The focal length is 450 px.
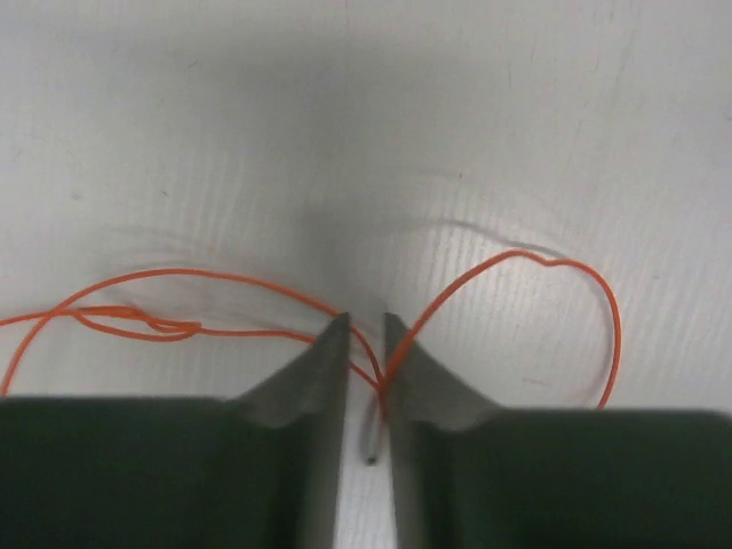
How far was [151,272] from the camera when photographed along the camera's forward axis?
155 millimetres

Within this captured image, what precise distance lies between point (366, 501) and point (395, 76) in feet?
0.504

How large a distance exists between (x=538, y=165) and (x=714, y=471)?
135mm

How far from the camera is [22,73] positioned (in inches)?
5.70

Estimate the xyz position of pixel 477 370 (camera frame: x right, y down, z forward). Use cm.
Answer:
(4.0, 3.2, 16.2)

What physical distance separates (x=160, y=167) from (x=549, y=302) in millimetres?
142

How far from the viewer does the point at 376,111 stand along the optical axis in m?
0.147

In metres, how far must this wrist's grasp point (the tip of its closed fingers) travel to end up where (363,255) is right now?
0.027

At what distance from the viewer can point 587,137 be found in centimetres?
14.9

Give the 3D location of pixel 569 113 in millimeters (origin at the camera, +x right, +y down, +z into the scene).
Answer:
(67, -56, 147)

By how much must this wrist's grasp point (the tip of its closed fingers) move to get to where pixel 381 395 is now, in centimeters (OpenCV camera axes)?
(0.7, 2.4, 1.3)

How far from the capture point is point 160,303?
15.7 centimetres

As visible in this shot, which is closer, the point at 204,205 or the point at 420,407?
the point at 420,407

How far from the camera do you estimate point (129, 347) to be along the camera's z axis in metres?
0.159

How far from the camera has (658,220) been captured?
15.3cm

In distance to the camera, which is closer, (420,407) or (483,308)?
(420,407)

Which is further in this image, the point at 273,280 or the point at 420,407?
the point at 273,280

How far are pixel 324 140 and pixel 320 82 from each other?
18 mm

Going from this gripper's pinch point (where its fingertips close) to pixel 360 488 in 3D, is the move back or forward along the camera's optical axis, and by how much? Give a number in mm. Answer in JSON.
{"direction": "forward", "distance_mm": 19}

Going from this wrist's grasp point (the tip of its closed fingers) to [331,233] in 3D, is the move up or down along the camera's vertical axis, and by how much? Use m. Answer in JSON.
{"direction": "up", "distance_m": 0.034}

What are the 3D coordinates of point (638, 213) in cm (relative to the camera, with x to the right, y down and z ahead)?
(9.4, -2.3, 15.3)

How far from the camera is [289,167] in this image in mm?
150

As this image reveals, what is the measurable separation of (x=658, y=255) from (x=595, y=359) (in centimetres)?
4.3

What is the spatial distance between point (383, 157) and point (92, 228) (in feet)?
0.339

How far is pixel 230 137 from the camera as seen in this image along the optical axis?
0.148m
